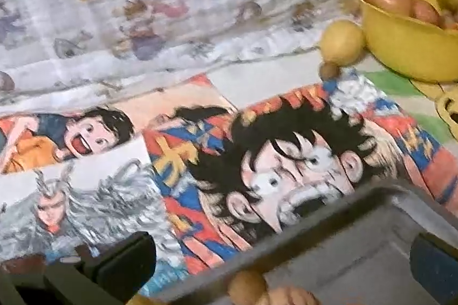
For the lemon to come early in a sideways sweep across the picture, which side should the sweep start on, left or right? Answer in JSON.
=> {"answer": "right"}
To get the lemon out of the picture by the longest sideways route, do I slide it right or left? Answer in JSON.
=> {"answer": "left"}
